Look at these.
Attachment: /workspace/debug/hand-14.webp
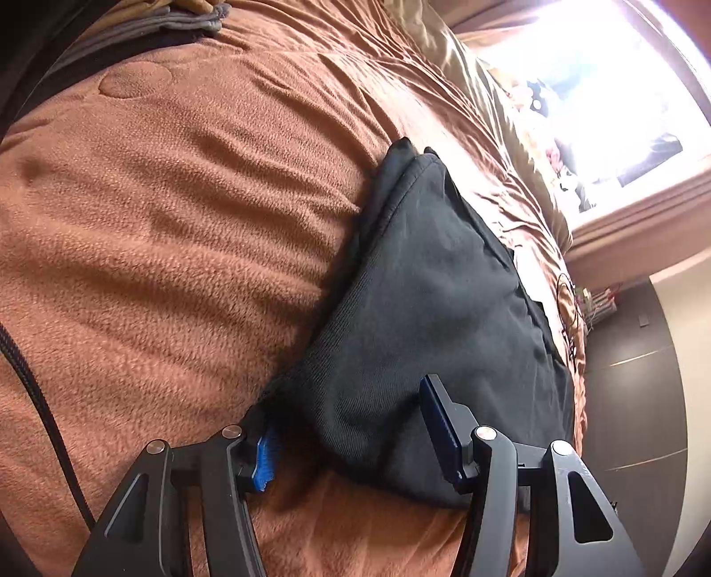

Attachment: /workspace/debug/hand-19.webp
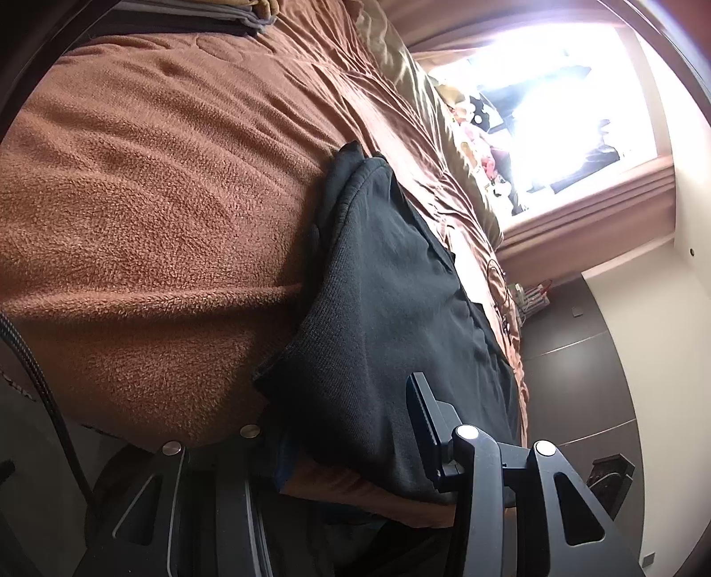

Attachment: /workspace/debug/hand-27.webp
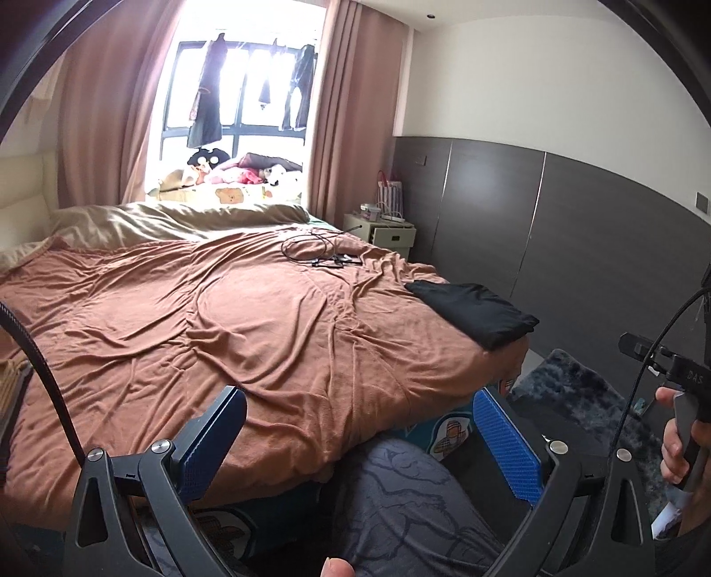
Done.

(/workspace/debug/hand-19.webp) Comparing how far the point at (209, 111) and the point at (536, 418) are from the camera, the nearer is the point at (209, 111).
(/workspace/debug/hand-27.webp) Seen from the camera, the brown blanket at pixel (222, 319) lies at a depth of 56.0 centimetres.
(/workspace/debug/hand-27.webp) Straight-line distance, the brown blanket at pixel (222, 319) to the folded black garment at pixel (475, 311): 63.6 centimetres.
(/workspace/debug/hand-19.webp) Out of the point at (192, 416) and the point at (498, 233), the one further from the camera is the point at (498, 233).
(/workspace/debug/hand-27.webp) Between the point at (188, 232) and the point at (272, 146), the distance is 172.0 centimetres.
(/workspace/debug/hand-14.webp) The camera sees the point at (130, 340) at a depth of 6.9 centimetres.
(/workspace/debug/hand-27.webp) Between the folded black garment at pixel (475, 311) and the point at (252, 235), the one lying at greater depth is the point at (252, 235).
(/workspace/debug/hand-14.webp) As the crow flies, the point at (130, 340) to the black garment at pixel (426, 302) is 14.2 centimetres.
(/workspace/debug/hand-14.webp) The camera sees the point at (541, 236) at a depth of 63.3 centimetres.
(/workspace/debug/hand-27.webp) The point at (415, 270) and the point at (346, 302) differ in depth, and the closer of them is the point at (346, 302).
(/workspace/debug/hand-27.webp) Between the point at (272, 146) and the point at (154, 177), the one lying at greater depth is the point at (272, 146).
